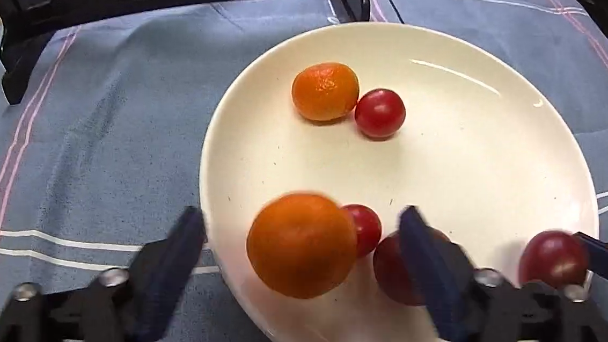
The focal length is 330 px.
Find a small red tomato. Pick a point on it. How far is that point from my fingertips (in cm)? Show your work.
Where the fingertips would meet: pixel (299, 214), depth ≈ 13.1 cm
Small red tomato: pixel (380, 110), depth ≈ 19.8 cm
Forward = object depth - fingertip depth = 19.8 - 13.1 = 6.7 cm
Right of the fingertips ≈ 4.9 cm
Down from the fingertips ≈ -4.6 cm
Straight-line distance = √(forward² + right² + down²) = √(6.7² + 4.9² + (-4.6)²) = 9.5 cm
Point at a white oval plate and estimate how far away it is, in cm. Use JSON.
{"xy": [493, 168], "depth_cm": 20.0}
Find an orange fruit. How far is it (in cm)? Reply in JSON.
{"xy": [300, 246], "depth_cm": 11.0}
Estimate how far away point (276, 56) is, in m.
0.220
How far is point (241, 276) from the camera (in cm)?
13.0
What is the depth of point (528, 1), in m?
0.382
